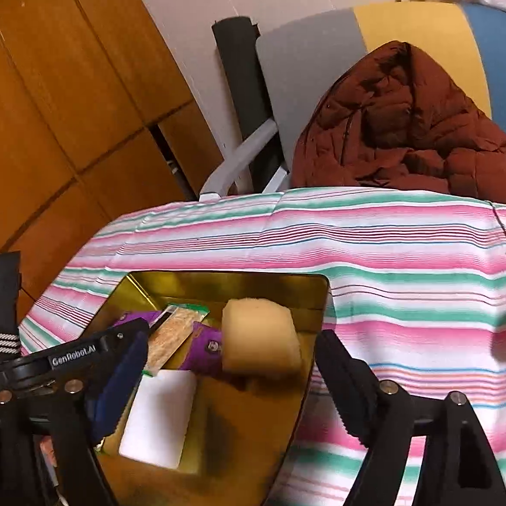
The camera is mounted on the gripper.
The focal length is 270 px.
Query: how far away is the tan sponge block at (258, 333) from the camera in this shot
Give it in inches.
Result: The camera is 7.8 inches from the tan sponge block at (258, 333).
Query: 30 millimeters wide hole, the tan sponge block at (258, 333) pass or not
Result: No.
